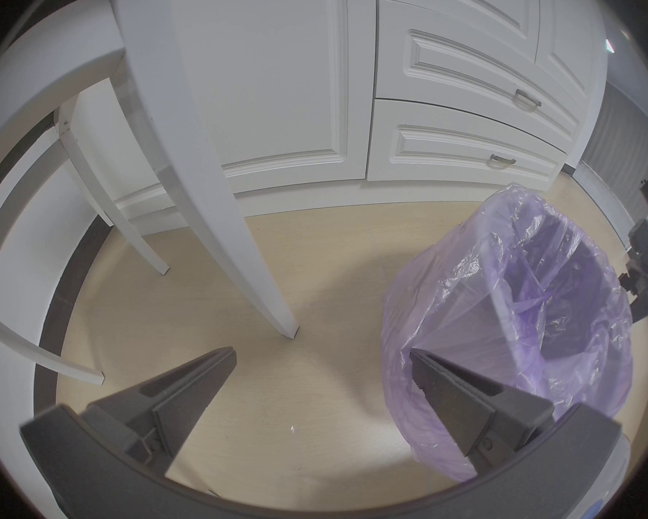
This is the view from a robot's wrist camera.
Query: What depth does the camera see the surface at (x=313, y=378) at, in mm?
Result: 262 mm
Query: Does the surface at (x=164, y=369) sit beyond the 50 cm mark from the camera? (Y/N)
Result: N
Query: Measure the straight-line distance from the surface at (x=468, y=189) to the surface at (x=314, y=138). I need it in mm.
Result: 466 mm
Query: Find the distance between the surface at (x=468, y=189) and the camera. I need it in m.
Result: 0.459 m
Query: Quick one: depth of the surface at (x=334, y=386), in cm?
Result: 25.5 cm
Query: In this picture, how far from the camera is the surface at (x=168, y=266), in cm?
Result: 39.3 cm
